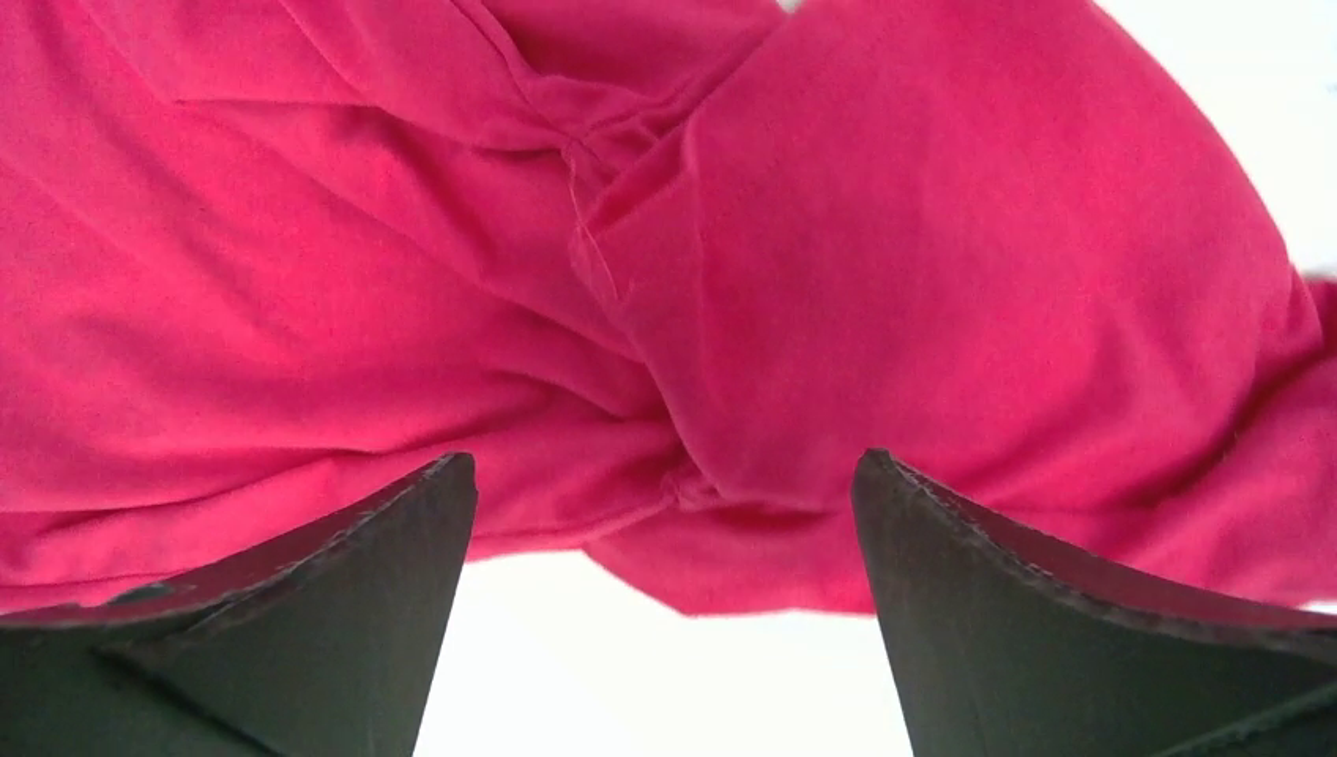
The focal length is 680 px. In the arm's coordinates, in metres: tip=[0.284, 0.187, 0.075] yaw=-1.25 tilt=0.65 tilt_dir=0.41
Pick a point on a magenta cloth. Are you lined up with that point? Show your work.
Magenta cloth: pixel (656, 248)
Spot straight below the gripper: (665, 429)
Offset right in the image ≈ -0.001 m
Offset up in the image ≈ 0.046 m
Image right, in the arm's axes = (cos(yaw), sin(yaw)) = (cos(-1.25), sin(-1.25)) = (0.315, -0.949)
Image up, in the arm's axes = (-sin(yaw), cos(yaw)) = (0.949, 0.315)
Move = offset right * image right + offset up * image up = -0.001 * (0.315, -0.949) + 0.046 * (0.949, 0.315) = (0.043, 0.015) m
New position = tip + move = (0.284, 0.187) + (0.043, 0.015) = (0.327, 0.202) m
Distance to move = sqrt(0.043^2 + 0.015^2) = 0.046 m
Lined up (within 0.02 m)? 0.046 >= 0.02, so no
